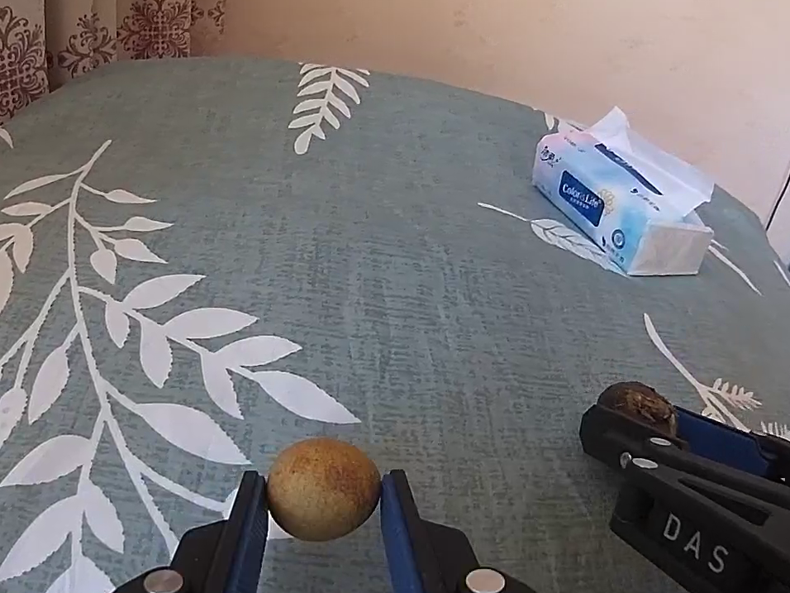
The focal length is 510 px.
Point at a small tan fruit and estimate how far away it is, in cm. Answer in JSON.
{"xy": [321, 490], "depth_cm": 11.3}
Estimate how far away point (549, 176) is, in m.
0.337
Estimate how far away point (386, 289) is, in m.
0.240
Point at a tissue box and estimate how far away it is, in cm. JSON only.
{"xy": [602, 192], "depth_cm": 28.9}
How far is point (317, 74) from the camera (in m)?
0.419
